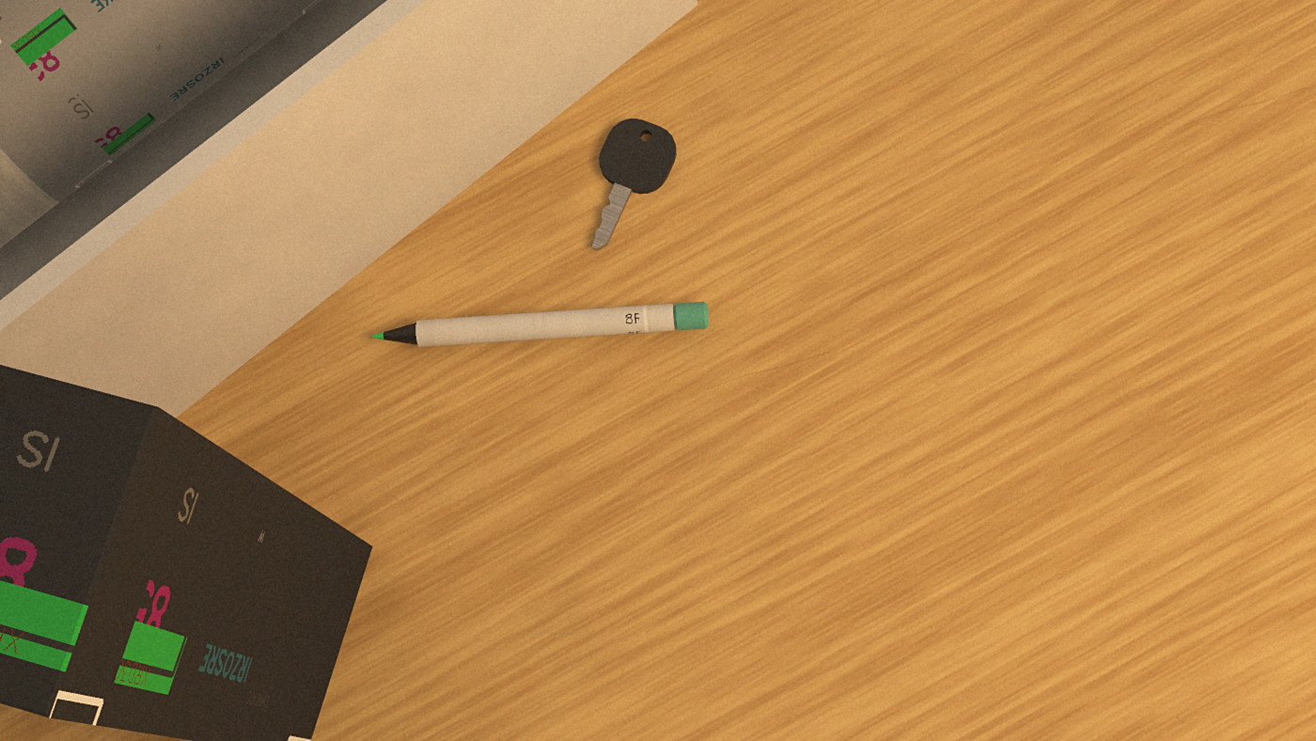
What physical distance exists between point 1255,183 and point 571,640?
0.862ft

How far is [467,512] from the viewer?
57.9 cm

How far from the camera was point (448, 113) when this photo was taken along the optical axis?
0.555 m

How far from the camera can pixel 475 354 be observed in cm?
59.2

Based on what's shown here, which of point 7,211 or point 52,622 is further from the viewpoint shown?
point 7,211

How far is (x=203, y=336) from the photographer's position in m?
0.562

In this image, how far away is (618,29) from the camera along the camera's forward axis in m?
0.589

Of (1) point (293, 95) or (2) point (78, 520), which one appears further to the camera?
(1) point (293, 95)

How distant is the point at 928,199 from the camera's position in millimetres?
591

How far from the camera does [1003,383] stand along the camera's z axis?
1.882ft

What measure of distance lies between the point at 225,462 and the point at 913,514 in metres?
0.226

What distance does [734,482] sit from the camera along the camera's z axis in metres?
0.573

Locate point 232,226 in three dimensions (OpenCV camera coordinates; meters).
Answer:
(-0.122, -0.041, 0.519)

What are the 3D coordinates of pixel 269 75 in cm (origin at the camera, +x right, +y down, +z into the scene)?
(-13.3, -10.1, 62.0)

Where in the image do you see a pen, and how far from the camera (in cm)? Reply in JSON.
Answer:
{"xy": [552, 324], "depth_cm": 58.3}

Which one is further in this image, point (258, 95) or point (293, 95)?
point (258, 95)

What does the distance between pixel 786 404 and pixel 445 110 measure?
14.1 centimetres

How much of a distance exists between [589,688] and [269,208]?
0.176 meters
